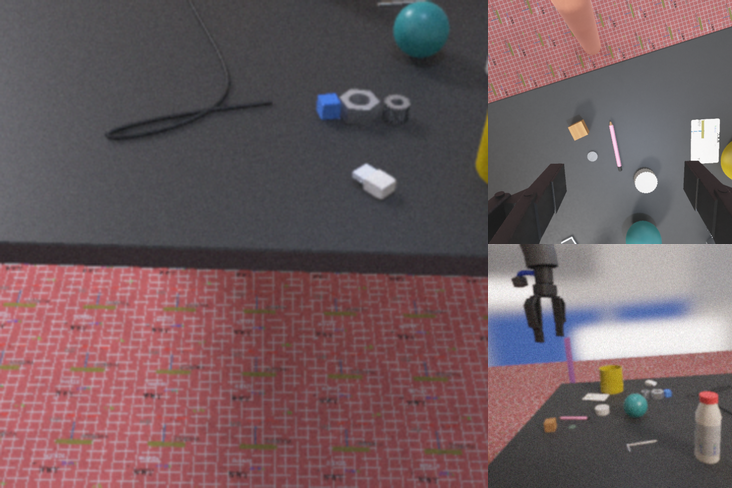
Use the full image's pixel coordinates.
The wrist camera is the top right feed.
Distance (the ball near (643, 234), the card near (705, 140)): 20.4cm
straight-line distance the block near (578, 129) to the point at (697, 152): 22.7cm
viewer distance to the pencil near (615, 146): 38.2cm
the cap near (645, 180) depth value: 38.1cm
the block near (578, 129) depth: 35.8cm
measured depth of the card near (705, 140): 38.5cm
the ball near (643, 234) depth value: 35.9cm
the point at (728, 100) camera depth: 37.4cm
